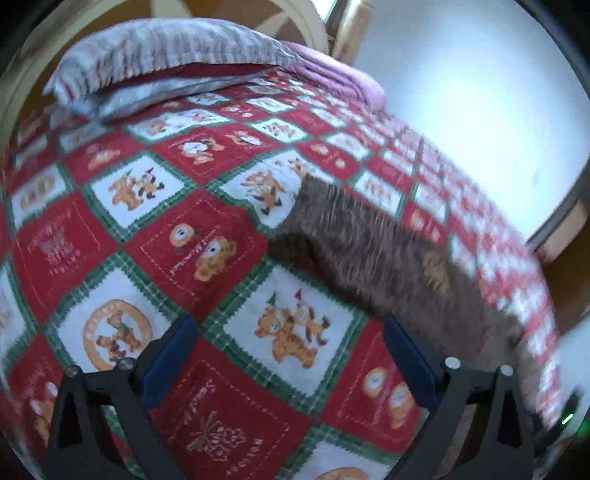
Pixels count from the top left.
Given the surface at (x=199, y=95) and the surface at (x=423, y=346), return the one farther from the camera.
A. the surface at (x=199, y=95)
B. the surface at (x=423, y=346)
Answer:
A
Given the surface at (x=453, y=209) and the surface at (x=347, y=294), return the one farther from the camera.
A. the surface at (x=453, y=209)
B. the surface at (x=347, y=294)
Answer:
A
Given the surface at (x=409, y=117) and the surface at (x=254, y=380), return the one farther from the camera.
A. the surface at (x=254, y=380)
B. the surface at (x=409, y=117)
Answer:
B
